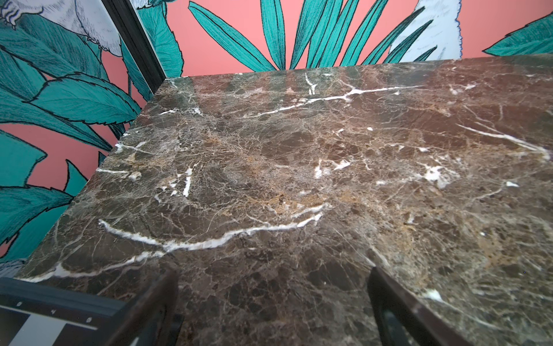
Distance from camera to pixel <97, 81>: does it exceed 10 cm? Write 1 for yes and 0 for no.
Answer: 1
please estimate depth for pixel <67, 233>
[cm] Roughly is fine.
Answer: around 20 cm
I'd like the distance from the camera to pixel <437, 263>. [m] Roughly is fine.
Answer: around 0.15 m
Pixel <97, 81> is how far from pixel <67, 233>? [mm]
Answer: around 226 mm
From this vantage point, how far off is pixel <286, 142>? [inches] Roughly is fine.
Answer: around 10 in
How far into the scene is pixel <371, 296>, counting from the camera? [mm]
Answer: around 93 mm
